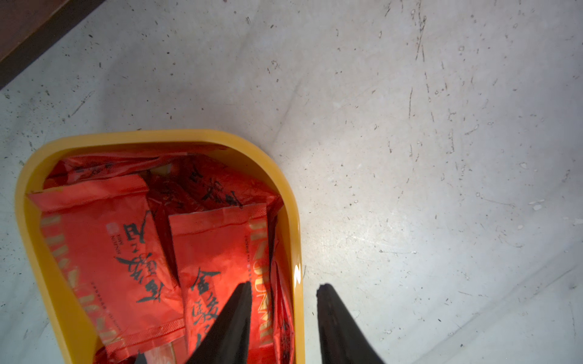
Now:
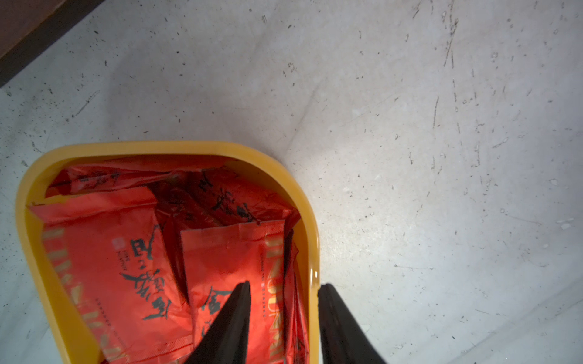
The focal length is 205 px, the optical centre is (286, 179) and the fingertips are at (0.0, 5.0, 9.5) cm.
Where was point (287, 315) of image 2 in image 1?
[273, 296]
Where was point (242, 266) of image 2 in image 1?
[228, 248]
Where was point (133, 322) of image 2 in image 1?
[127, 305]
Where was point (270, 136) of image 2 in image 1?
[257, 130]
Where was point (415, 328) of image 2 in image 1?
[403, 313]
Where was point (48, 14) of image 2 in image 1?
[45, 19]
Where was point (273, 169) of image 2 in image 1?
[257, 155]
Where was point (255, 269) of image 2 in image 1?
[240, 251]
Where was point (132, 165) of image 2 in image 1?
[124, 153]
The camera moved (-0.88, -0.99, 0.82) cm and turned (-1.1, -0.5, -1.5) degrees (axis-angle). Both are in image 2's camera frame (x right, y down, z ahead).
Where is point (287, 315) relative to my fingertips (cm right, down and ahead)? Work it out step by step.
Match in image 1: (273, 296)
Lens distortion: small
Without the rotation = (273, 296) rotated by (1.1, 0.5, 1.5) degrees = (272, 290)
Shift in y = 290 - 315 = -25 px
Pixels from centre = 290 - 179 = 111 px
Depth = (focal length · move down - pixels from centre · move ahead) / shift = (205 · (-0.99) - 111 · 0.82) / (-25) = (-202.95 - 91.02) / (-25) = -293.97 / (-25) = 11.8 cm
Right of the camera ≈ 0.0 cm
Down from the camera ≈ 7.3 cm
Offset = (right, down, depth) - fingertips = (0.0, 7.3, 11.8) - (0.0, 5.0, 9.5) = (0.0, 2.3, 2.3) cm
Would closing now pinch that exact spot? no
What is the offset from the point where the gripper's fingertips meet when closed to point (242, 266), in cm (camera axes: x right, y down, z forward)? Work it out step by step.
Match in image 1: (228, 248)
Lens distortion: small
Without the rotation = (228, 248) rotated by (1.1, 0.5, 1.5) degrees = (229, 242)
Shift in y = 242 - 266 = -24 px
Pixels from centre = 242 - 179 = 63 px
Depth = (focal length · move down - pixels from centre · move ahead) / shift = (205 · (-0.99) - 63 · 0.82) / (-24) = (-202.95 - 51.66) / (-24) = -254.61 / (-24) = 10.6 cm
Right of the camera ≈ -2.3 cm
Down from the camera ≈ 4.2 cm
Offset = (right, down, depth) - fingertips = (-2.3, 4.2, 10.6) - (0.0, 5.0, 9.5) = (-2.3, -0.8, 1.1) cm
Would closing now pinch that exact spot? maybe
